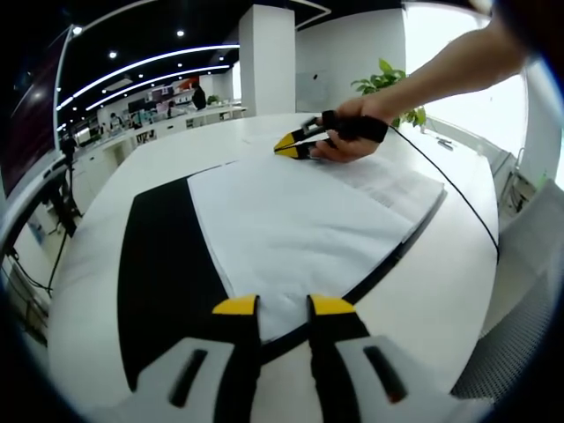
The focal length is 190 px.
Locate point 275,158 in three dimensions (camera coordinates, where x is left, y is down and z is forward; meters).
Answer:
(0.016, -0.098, 0.334)

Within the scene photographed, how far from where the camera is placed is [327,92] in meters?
2.696

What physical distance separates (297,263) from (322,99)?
3432mm

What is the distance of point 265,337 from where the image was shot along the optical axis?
99 millimetres

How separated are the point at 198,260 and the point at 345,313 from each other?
0.131 metres

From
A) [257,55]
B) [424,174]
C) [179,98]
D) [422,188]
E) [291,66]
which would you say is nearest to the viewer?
[422,188]

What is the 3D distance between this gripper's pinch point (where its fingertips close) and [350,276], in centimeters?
5.3

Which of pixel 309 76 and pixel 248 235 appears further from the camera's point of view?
pixel 309 76

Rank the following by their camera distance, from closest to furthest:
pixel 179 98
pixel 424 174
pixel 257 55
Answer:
pixel 424 174 → pixel 257 55 → pixel 179 98

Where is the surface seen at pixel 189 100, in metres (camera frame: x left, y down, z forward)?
(2.233, -2.619, 3.380)

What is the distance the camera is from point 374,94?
201 millimetres

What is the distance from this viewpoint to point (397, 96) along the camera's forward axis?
18.0cm

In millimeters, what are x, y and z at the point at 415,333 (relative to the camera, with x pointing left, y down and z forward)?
(-96, 90, 87)

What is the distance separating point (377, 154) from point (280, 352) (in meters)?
0.440

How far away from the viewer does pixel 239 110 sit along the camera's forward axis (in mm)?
2268

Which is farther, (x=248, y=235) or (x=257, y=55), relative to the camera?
(x=257, y=55)

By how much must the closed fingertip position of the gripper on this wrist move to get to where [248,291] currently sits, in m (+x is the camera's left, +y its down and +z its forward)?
(0.030, 0.001, 0.012)

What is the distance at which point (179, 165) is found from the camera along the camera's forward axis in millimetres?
368

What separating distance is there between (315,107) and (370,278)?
355.1 cm

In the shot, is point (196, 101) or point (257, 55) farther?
point (196, 101)

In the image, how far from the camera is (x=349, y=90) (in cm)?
236.1

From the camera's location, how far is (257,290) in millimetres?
128

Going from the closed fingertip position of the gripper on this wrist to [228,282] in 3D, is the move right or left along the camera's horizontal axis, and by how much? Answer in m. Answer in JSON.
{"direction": "left", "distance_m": 0.047}

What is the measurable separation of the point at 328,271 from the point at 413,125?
1.034m

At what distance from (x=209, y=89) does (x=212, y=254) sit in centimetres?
707.0

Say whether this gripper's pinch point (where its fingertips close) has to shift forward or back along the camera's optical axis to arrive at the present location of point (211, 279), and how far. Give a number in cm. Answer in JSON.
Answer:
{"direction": "forward", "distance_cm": 2.2}

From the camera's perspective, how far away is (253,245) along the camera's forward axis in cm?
16.7
